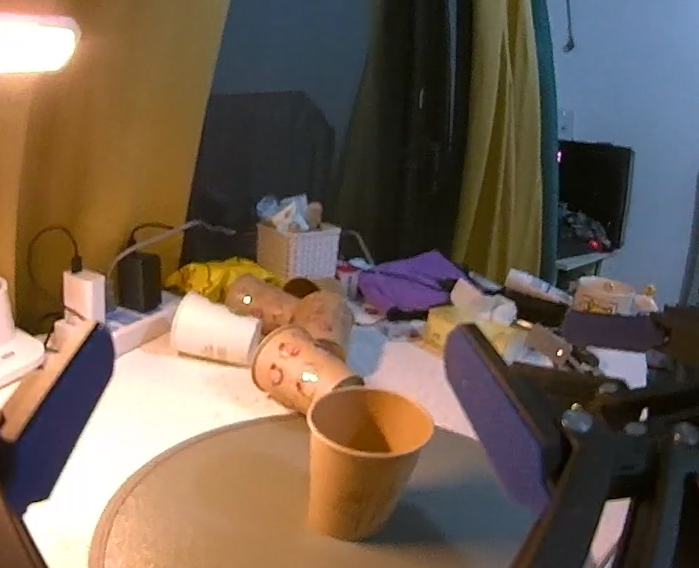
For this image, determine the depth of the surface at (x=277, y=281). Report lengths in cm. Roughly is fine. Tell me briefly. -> The surface at (x=277, y=281) is at a depth of 62 cm.
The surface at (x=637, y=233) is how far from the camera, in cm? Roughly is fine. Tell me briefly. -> The surface at (x=637, y=233) lies at roughly 187 cm from the camera.
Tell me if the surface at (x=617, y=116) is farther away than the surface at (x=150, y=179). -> Yes
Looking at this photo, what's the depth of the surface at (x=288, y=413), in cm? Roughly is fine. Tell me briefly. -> The distance from the camera to the surface at (x=288, y=413) is 39 cm.
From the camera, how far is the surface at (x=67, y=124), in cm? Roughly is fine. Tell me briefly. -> From the viewpoint of this photo, the surface at (x=67, y=124) is 38 cm away.
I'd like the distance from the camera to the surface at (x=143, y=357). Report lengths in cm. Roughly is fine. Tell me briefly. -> Along the camera's viewing axis, the surface at (x=143, y=357) is 44 cm out.
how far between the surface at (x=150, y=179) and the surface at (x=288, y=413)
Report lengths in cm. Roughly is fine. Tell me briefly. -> The distance separating the surface at (x=150, y=179) and the surface at (x=288, y=413) is roughly 32 cm.
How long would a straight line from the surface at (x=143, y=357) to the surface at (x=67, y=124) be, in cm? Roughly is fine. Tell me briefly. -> Measured in 3D, the distance from the surface at (x=143, y=357) to the surface at (x=67, y=124) is 27 cm.
